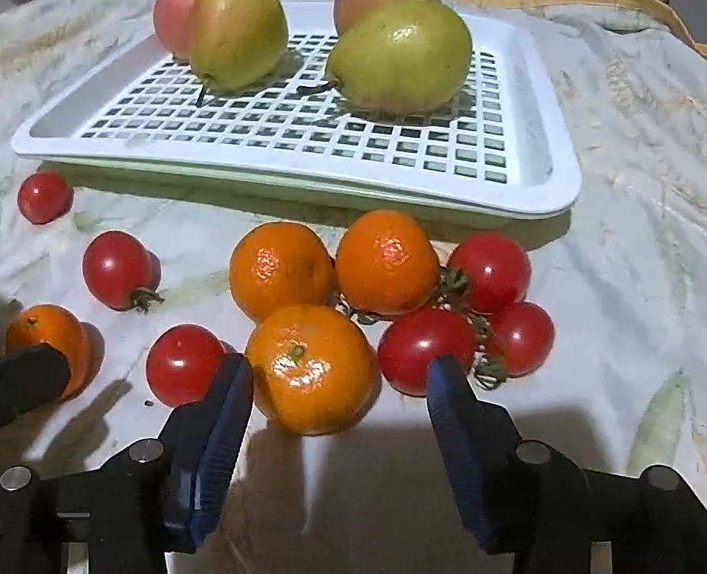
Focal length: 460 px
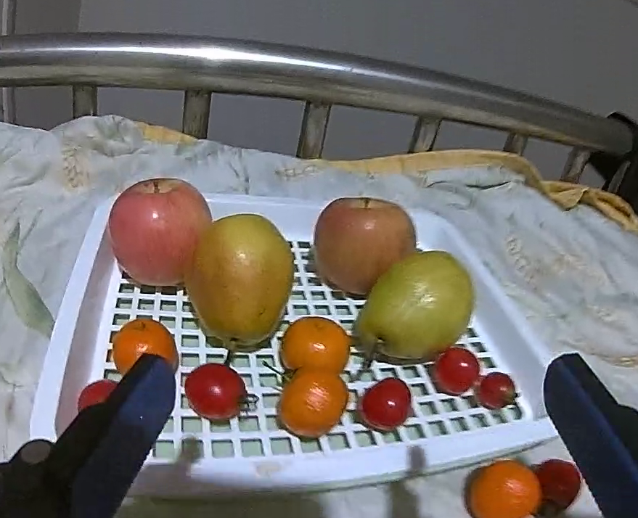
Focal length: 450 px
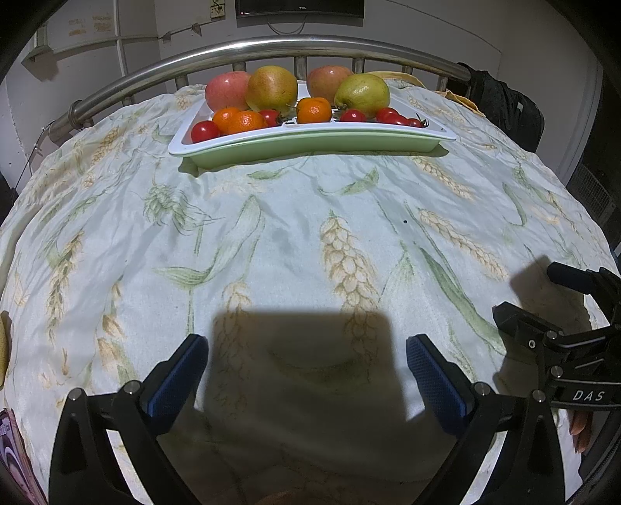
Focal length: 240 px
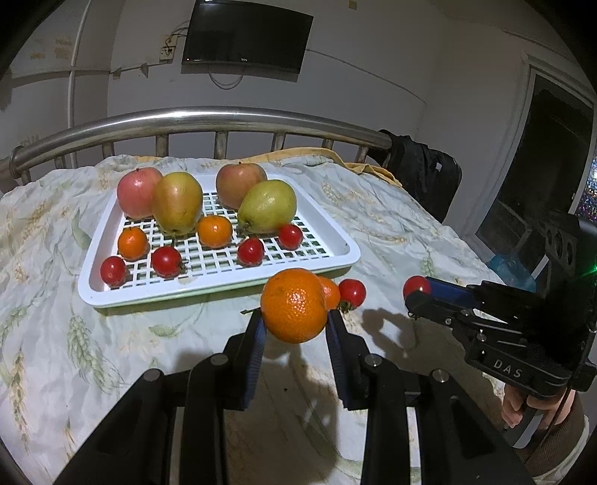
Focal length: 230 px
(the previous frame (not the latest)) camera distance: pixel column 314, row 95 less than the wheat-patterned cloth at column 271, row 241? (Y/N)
N
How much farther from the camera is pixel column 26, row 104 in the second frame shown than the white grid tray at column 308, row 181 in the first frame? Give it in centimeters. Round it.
81 cm
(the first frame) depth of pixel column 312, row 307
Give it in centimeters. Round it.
roughly 14 cm
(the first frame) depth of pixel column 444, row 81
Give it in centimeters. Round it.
roughly 22 cm
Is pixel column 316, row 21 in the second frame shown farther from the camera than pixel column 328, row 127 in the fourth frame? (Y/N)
Y
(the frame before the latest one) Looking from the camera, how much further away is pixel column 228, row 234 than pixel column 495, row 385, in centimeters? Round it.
roughly 6 cm
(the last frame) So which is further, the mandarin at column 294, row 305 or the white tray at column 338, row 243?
the white tray
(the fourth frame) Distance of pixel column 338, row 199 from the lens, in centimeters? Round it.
roughly 44 cm
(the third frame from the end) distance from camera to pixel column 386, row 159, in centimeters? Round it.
roughly 55 cm
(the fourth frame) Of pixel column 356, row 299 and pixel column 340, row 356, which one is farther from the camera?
pixel column 356, row 299
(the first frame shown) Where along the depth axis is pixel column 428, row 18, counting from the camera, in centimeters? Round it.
roughly 21 cm
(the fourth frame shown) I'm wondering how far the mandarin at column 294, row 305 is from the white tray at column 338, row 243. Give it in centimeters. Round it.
roughly 21 cm
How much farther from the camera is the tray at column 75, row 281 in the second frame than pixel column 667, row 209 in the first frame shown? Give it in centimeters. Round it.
5 cm
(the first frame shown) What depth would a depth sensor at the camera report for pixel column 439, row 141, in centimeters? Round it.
roughly 24 cm
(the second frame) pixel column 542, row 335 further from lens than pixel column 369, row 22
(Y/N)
N
